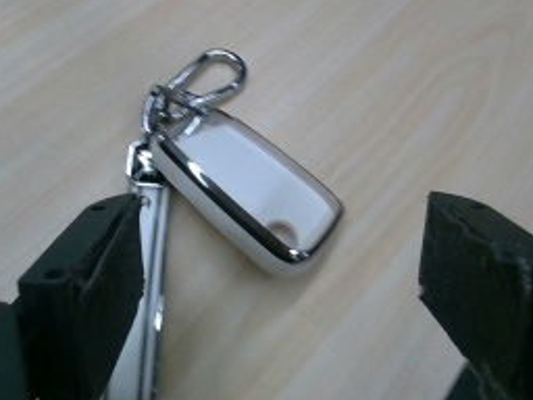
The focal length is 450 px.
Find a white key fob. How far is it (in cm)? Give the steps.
Location: (255, 194)
Edges: (167, 121), (322, 250)
Span in pixels = √((322 - 167)² + (250 - 121)²) = 202 px
Actual span ≈ 7.0 cm
Depth = focal length × actual span / span in pixels = 450 × 7.0 / 202 = 15.6 cm
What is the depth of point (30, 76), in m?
0.178
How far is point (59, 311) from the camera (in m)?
0.066
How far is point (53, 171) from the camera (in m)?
0.163
